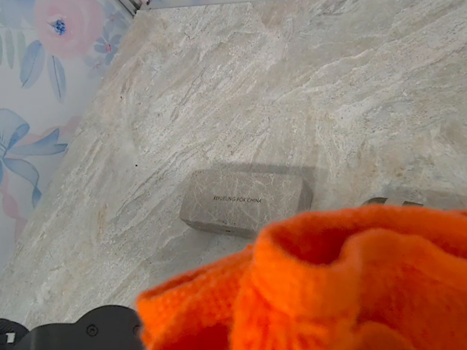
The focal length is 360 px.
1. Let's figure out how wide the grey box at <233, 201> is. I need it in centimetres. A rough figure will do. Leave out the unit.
7
